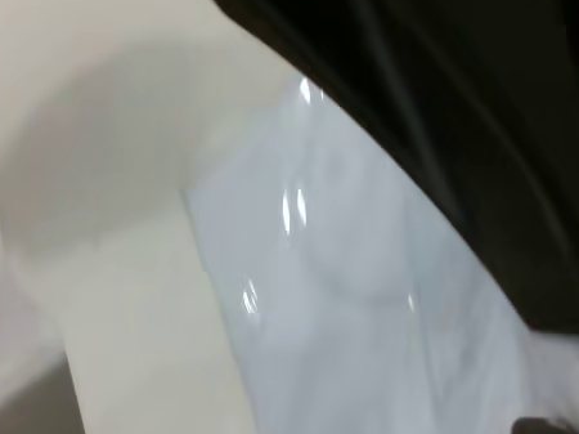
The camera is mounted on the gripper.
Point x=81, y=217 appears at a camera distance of 431 millimetres.
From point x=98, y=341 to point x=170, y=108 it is 130 millimetres.
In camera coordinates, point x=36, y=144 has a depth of 474 millimetres.
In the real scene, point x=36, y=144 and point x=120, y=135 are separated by 69 millimetres, point to point.
